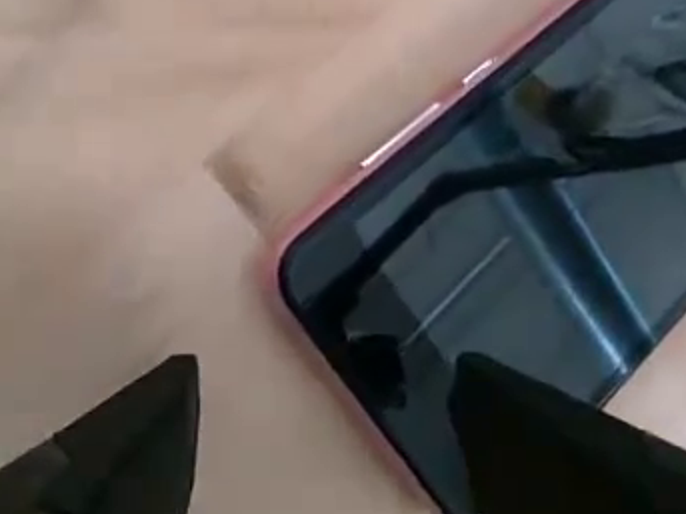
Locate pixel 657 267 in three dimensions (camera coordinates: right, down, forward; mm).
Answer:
(71, 2, 155)

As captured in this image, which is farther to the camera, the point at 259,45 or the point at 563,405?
the point at 259,45

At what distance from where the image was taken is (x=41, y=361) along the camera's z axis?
10.1 cm

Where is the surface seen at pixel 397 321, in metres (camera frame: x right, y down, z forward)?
(0.010, 0.012, 0.124)

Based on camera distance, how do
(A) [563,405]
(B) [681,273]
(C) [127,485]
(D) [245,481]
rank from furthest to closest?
1. (B) [681,273]
2. (D) [245,481]
3. (A) [563,405]
4. (C) [127,485]

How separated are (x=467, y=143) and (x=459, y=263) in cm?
2.4

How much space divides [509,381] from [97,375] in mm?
66

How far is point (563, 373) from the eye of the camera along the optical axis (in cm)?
14.2

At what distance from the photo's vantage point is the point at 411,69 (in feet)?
0.436

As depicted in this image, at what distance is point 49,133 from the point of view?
0.335 feet

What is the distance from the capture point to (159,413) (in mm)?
76

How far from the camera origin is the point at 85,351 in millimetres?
104

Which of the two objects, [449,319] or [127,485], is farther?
[449,319]

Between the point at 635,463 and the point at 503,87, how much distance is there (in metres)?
0.086

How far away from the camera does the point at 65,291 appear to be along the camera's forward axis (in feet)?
0.337

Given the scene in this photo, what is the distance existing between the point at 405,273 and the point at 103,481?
0.076 metres

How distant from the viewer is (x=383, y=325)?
12.3 cm

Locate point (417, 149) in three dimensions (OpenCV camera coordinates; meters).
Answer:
(0.014, -0.021, 0.127)

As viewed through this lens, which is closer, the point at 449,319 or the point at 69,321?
the point at 69,321

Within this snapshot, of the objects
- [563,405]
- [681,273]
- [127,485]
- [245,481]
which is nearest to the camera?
[127,485]

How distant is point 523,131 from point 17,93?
3.82 inches

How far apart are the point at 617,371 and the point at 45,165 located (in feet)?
0.412

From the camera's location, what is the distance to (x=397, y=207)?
12.5 centimetres
